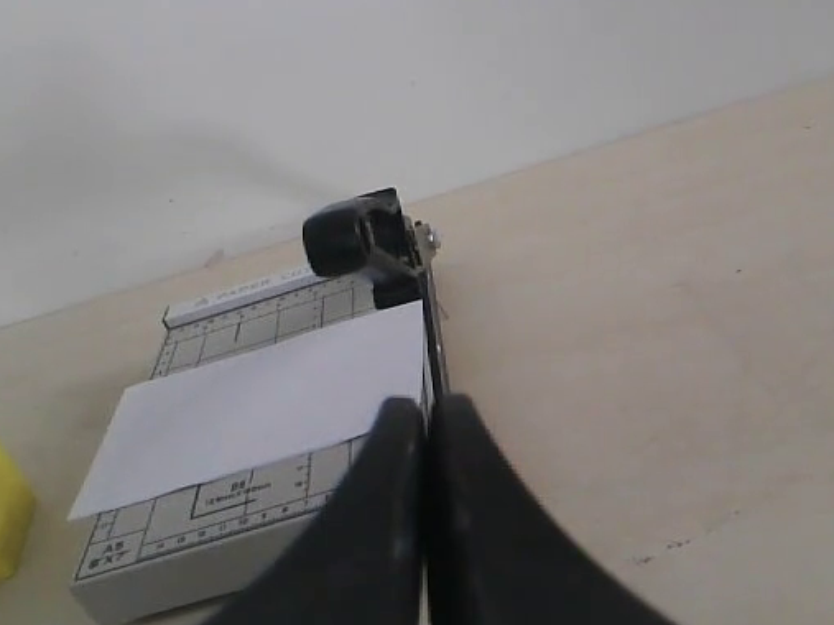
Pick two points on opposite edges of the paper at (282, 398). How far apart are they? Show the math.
True size ≈ 18.7 cm
Opposite edges: (95, 455), (423, 357)
Apparent size = √((423 - 95)² + (455 - 357)²) = 342 px
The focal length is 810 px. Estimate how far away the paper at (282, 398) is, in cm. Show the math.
Distance = focal length · true size / apparent size = 810 · 18.7 / 342 = 44.3 cm
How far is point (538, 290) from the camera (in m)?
0.517
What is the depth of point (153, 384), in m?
0.490
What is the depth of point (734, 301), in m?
0.448
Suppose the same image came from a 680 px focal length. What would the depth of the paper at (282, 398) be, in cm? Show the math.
Distance = focal length · true size / apparent size = 680 · 18.7 / 342 = 37.2 cm
